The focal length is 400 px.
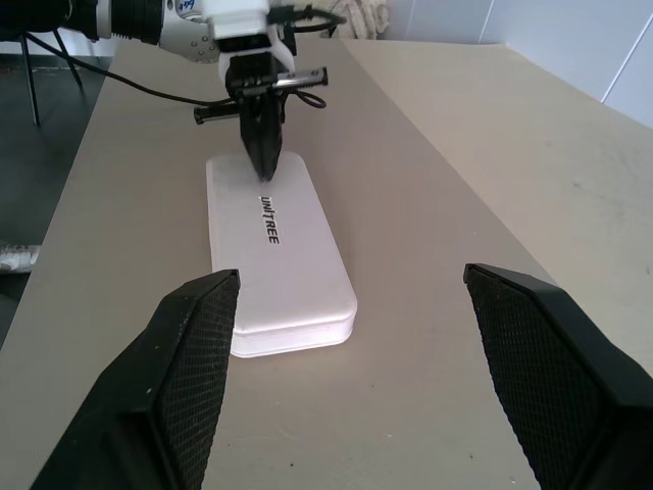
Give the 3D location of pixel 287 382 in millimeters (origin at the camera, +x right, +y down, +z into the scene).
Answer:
(-20, 82, 241)

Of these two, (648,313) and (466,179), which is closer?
(648,313)

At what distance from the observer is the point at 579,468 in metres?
0.062

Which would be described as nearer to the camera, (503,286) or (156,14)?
(503,286)

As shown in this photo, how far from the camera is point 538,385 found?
0.070m

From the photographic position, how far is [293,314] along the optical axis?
0.823ft

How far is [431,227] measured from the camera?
370 millimetres

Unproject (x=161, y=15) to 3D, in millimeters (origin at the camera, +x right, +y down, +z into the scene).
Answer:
(-139, -200, 347)

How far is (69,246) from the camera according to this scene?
0.997ft

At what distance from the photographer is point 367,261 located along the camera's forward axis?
318 millimetres

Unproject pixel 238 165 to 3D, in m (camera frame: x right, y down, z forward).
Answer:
(-0.073, -0.071, 0.357)

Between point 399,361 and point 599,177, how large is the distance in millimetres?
396

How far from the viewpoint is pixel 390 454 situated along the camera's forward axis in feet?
0.706

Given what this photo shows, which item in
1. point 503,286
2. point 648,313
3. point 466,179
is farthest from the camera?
point 466,179

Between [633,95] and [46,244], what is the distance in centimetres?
78.6

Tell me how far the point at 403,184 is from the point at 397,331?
192 millimetres

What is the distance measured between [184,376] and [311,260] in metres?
0.219

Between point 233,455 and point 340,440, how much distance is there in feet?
0.188

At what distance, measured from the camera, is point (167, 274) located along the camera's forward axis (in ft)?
0.958

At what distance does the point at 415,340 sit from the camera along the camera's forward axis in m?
0.271

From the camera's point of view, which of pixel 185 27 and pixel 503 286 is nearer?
pixel 503 286

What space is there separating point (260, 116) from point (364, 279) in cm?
15.0

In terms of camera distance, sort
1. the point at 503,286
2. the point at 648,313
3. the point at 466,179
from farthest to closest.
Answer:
the point at 466,179 > the point at 648,313 > the point at 503,286
